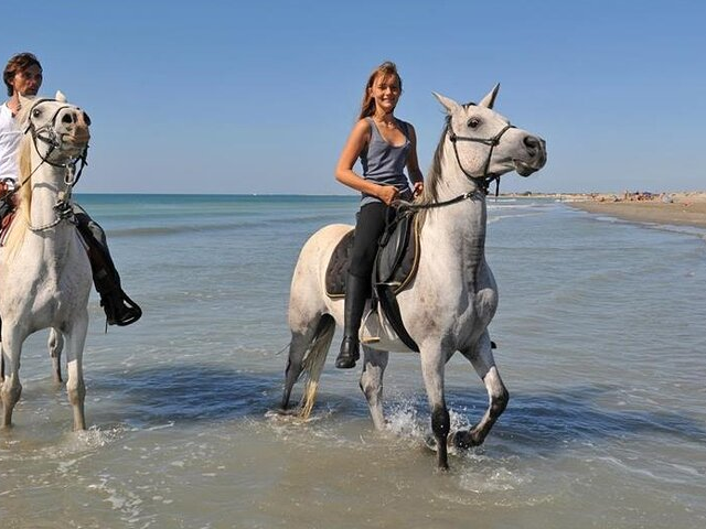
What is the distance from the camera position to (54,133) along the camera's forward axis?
5.15 m

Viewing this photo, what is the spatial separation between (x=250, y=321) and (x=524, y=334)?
4.41 meters

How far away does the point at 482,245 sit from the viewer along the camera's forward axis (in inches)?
191

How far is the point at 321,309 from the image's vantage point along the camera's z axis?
20.5ft

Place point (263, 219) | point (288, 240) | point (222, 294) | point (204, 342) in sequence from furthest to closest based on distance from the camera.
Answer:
point (263, 219), point (288, 240), point (222, 294), point (204, 342)

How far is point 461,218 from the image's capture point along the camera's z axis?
4.86m

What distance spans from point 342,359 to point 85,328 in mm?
2186

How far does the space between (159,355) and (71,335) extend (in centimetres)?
346

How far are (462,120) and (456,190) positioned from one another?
490 millimetres

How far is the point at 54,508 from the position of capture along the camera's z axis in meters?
4.47

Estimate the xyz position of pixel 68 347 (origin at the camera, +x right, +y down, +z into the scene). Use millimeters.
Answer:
(-2336, 685, 5684)

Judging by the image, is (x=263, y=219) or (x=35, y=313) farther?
(x=263, y=219)

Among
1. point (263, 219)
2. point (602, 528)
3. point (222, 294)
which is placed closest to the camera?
point (602, 528)

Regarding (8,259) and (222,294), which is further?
(222,294)

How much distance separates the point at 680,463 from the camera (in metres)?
5.16

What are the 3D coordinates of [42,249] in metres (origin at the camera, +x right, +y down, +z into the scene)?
(-2.42, -0.12, 5.40)

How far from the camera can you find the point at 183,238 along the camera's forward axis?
3212 cm

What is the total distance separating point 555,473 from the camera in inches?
197

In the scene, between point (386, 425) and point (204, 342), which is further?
point (204, 342)

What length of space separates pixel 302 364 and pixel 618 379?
144 inches

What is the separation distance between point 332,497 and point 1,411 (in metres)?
3.69

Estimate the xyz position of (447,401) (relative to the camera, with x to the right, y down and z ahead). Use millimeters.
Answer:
(968, 1409, 6990)

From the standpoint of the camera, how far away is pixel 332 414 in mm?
6616
